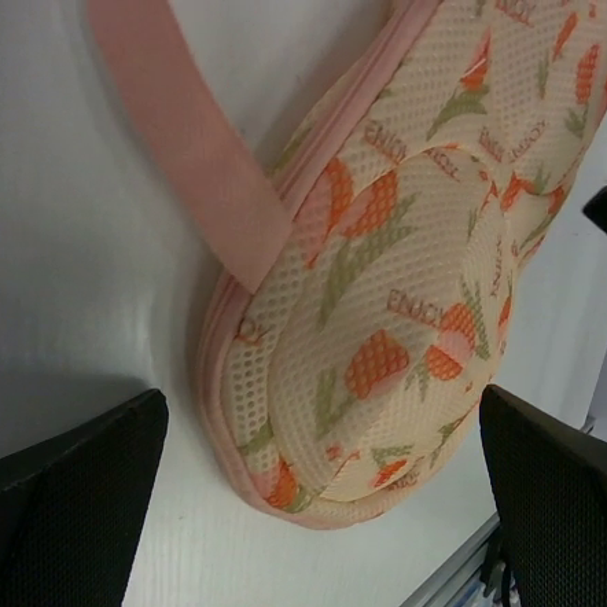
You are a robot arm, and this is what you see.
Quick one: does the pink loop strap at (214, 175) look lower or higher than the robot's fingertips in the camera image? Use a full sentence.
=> The pink loop strap at (214, 175) is higher in the camera image.
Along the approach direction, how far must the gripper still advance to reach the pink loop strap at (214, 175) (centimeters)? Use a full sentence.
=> Depth-wise, along the approach, the pink loop strap at (214, 175) lies in front of the fingers by 2.1cm.
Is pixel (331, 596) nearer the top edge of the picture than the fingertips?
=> No.
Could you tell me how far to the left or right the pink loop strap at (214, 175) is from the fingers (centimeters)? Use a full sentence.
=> The horizontal offset in the image from the tool tip to the pink loop strap at (214, 175) is 2.2cm to the left.
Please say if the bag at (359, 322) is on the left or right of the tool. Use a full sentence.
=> To reach the bag at (359, 322), the hand has to go right.
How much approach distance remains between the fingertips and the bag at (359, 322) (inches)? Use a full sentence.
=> In the pointing direction, the distance still to close between the jaws and the bag at (359, 322) is 0.9in.
